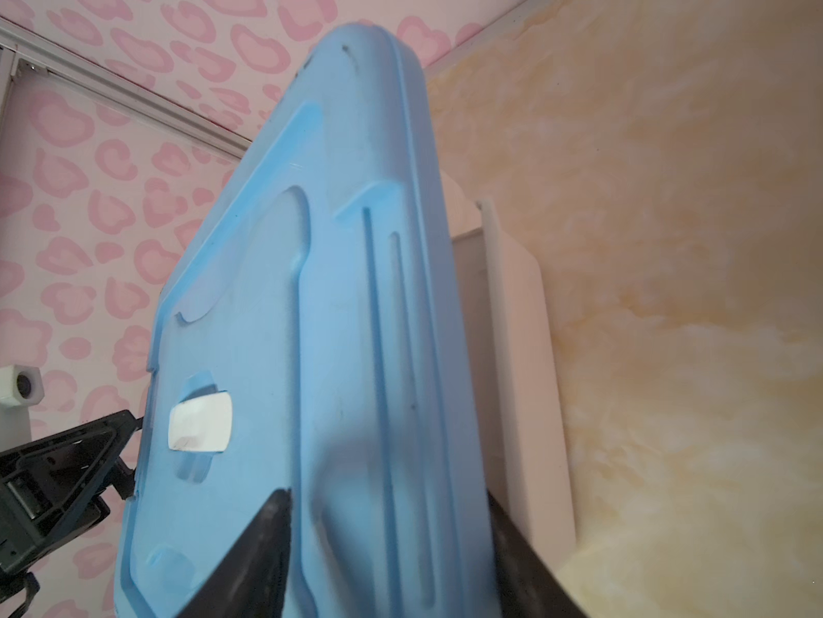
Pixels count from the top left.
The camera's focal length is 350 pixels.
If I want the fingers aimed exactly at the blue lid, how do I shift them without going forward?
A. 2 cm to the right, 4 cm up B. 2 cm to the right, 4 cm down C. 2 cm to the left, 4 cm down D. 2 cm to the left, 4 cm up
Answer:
D
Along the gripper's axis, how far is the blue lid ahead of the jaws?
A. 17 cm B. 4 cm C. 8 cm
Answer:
B
